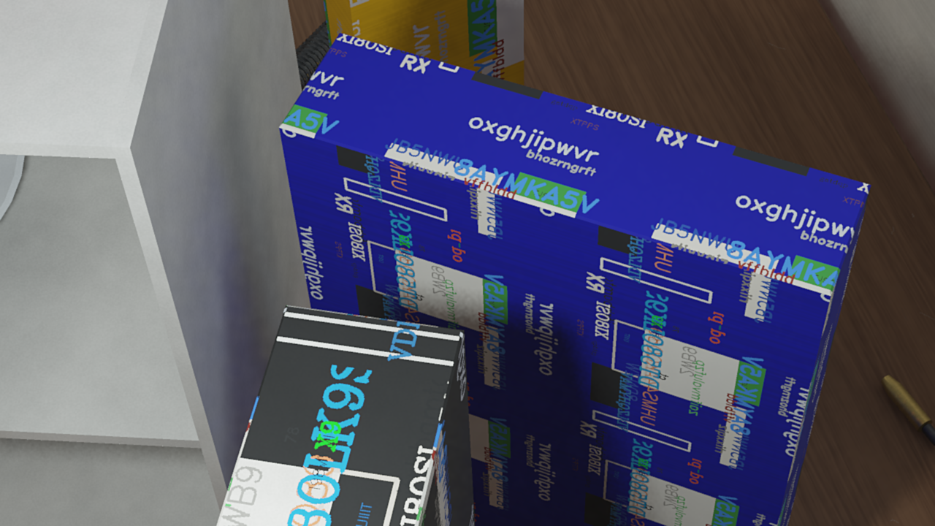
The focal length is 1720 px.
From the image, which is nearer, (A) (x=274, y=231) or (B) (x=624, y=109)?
(A) (x=274, y=231)

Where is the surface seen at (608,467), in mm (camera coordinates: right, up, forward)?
(58, -84, 709)

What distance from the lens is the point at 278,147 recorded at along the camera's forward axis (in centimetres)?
75.2

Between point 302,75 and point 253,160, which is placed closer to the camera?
point 253,160

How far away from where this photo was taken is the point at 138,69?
0.530 metres

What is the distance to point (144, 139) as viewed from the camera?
1.729 feet

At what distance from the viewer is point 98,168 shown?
728 mm

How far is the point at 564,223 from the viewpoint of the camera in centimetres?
59.4

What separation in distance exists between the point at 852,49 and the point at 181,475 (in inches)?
19.08

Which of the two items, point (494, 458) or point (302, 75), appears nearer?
point (494, 458)

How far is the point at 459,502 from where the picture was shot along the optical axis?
57.5cm

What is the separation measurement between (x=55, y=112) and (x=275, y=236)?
0.239m

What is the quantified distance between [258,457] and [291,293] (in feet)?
0.992

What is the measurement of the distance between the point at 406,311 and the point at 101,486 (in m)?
0.230

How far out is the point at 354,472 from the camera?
498mm

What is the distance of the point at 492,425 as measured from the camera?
721mm

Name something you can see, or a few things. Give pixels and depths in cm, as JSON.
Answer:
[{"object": "plug", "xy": [909, 407], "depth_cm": 84.0}]

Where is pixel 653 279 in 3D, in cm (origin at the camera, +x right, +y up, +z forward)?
(6.5, -0.6, 59.8)
